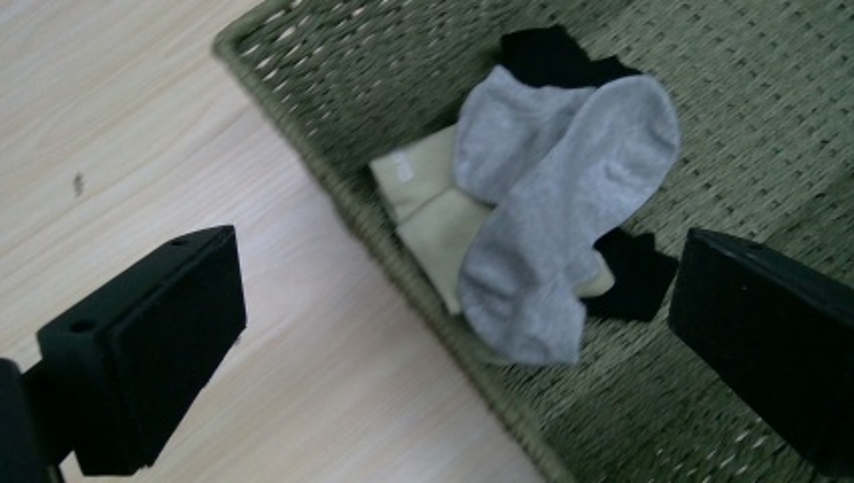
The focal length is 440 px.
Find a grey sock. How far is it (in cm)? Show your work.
Location: (583, 188)
Opposite edges: (496, 350), (629, 76)
Apparent size = √((629 - 496)² + (350 - 76)²) = 305 px
Actual size ≈ 14.0 cm
Distance from the camera = focal length × actual size / apparent size = 440 × 14.0 / 305 = 20.2 cm
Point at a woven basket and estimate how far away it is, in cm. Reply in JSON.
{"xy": [359, 71], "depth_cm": 22.9}
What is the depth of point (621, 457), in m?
0.237
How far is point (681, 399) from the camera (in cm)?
24.3
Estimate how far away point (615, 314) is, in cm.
23.7
